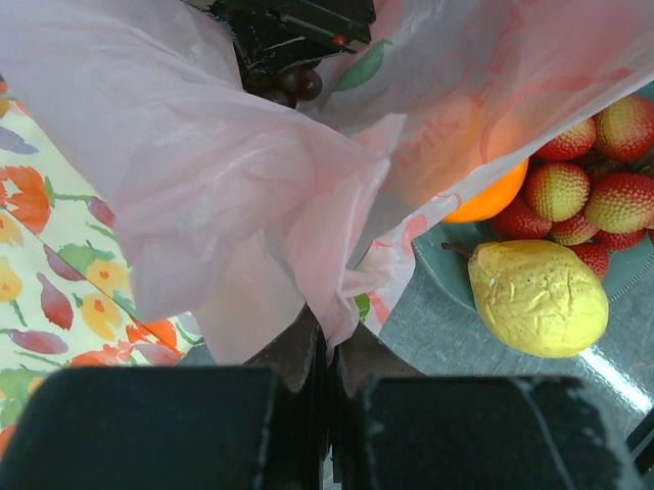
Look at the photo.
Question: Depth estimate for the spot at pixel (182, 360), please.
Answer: Around 30 cm

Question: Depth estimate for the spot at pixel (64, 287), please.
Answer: Around 26 cm

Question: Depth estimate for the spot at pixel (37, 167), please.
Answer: Around 24 cm

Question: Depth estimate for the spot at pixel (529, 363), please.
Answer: Around 33 cm

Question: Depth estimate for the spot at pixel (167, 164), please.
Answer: Around 16 cm

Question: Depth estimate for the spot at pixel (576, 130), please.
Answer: Around 23 cm

